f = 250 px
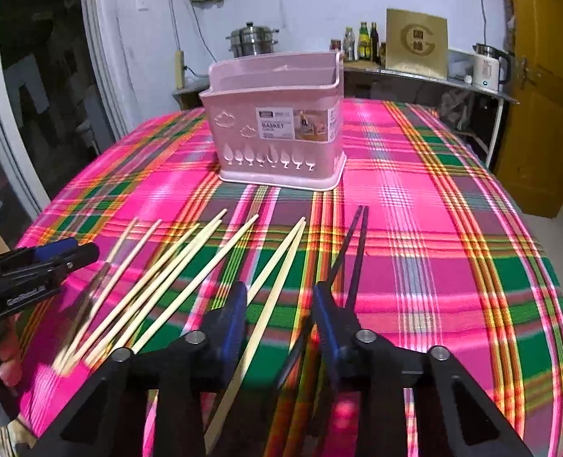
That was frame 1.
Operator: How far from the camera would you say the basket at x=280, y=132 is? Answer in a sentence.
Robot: The camera is 23.5 cm from the basket at x=280, y=132.
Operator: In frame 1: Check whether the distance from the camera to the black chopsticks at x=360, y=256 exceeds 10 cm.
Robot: Yes
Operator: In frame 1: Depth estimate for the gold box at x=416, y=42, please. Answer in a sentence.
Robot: I'd say 73.9 cm.
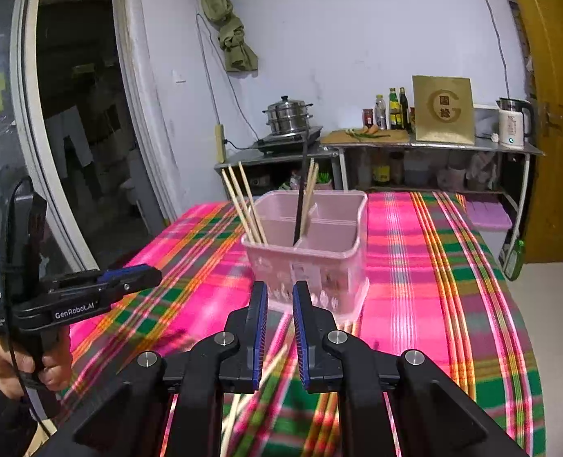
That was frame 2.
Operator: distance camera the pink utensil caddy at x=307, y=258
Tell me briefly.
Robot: 27.2 cm or so.
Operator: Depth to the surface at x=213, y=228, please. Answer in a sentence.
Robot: The depth is 62.3 cm.
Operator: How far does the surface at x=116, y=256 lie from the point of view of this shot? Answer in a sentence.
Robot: The depth is 218.4 cm.
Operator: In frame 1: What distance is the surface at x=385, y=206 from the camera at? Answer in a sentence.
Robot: The surface at x=385, y=206 sits about 23.0 cm away.
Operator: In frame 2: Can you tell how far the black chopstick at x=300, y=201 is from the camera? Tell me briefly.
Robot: Maybe 28.5 cm.
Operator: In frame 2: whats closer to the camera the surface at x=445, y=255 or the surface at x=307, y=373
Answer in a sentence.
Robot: It's the surface at x=307, y=373.
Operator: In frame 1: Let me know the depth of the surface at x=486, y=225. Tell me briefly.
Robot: 19.2 cm.
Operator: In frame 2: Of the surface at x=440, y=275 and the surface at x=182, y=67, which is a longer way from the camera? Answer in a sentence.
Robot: It's the surface at x=182, y=67.
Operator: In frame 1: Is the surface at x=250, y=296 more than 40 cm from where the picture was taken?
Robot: No
